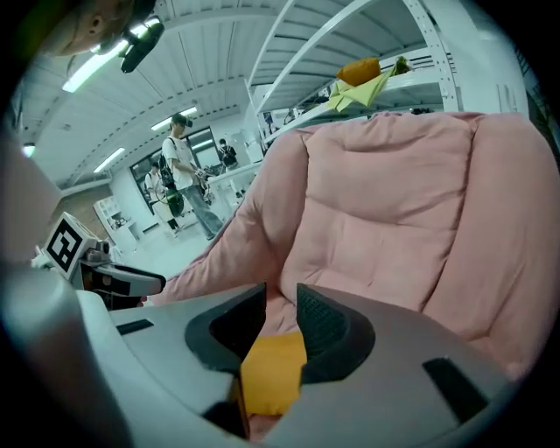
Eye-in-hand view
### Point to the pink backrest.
(394, 219)

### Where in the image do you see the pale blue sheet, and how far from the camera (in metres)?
no pale blue sheet in this image

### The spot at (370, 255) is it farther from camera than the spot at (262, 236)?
no

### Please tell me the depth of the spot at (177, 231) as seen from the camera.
roughly 2.335 meters

